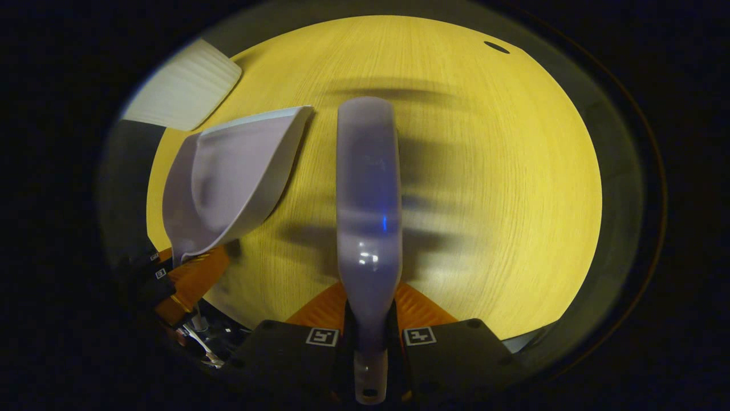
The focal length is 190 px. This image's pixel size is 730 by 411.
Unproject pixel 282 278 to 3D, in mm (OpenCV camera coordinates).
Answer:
(-83, 77, 155)

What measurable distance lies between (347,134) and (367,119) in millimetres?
15

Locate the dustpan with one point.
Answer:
[234, 177]

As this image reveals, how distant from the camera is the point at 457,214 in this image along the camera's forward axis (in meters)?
0.124

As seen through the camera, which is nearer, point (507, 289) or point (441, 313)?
point (441, 313)

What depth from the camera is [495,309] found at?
117mm

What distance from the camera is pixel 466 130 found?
120 mm

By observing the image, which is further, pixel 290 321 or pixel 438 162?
pixel 438 162

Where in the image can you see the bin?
(182, 88)

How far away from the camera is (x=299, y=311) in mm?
86

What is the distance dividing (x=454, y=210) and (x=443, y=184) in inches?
0.94

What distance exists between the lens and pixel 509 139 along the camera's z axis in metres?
0.112

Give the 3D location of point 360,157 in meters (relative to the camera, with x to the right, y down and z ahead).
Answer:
(-0.003, -0.029, 0.086)

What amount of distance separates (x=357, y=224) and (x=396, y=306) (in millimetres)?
61

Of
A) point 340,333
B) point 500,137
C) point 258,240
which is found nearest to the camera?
point 340,333

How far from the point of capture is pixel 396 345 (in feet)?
0.194

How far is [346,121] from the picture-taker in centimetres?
8.8

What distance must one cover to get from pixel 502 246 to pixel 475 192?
5.7cm

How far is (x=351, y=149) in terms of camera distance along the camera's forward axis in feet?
0.286

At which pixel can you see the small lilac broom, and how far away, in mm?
[368, 188], 86 mm
